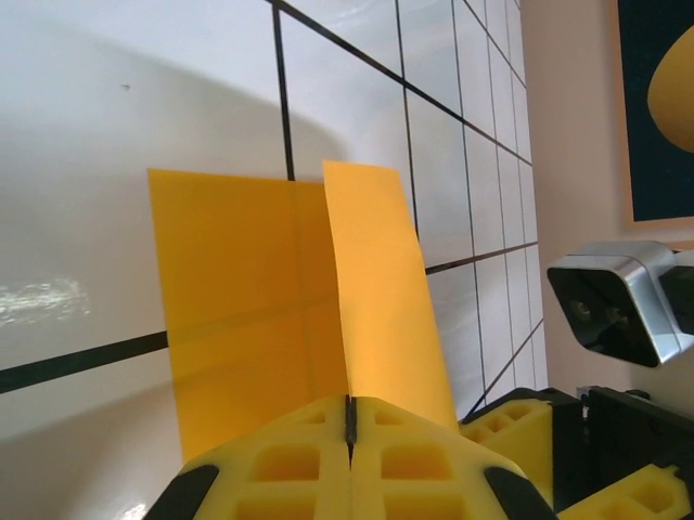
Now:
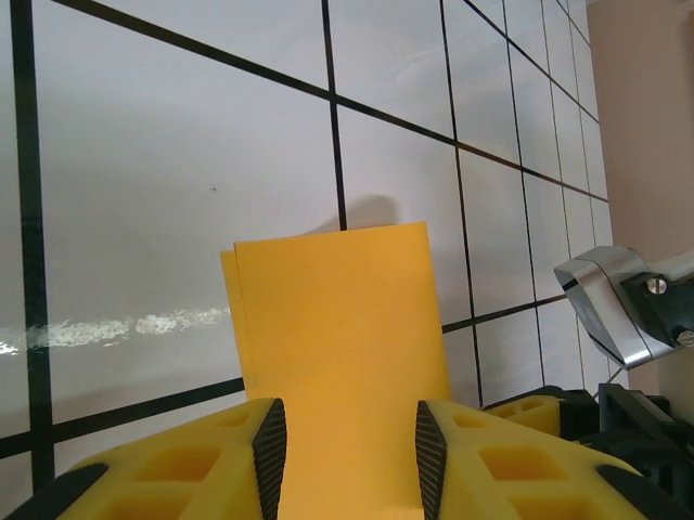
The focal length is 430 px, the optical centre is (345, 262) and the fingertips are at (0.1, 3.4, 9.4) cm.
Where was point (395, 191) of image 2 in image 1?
[345, 126]
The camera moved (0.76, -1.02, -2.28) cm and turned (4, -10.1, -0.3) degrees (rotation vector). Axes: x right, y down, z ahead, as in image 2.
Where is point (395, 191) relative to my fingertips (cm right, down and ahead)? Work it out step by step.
Match in image 1: (345, 126)
Lens distortion: small
Without the rotation = (345, 126) rotated by (-4, 10.1, 0.3) degrees = (422, 157)
Shift in y = 157 - 191 = -34 px
Pixels from centre = 157 - 262 = -105 px
Depth = (focal length * move down - pixels from centre * move ahead) / shift = (430 * (-1.02) - (-105) * (-2.28)) / (-34) = (-438.6 - 239.4) / (-34) = -678 / (-34) = 19.9 cm
Right of the camera = (x - centre x) * depth / focal length = (395 - 345) * 19.9 / 430 = 2.3 cm
Down from the camera = (y - centre y) * depth / focal length = (191 - 262) * 19.9 / 430 = -3.3 cm
Offset = (right, down, depth) - fingertips = (2.3, -3.3, 19.9) - (0.1, 3.4, 9.4) = (2.2, -6.7, 10.5) cm
Is that point where the fingertips would close? no
